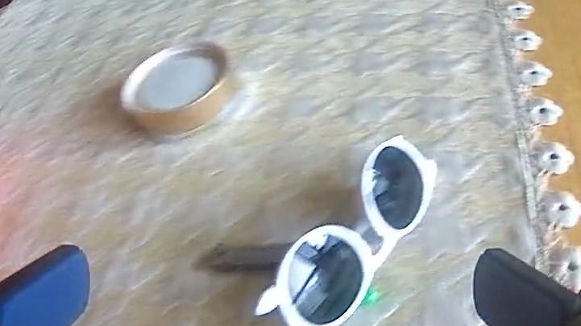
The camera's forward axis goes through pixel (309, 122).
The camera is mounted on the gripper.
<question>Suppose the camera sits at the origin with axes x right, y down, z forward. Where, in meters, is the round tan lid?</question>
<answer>[-0.073, -0.018, 0.400]</answer>
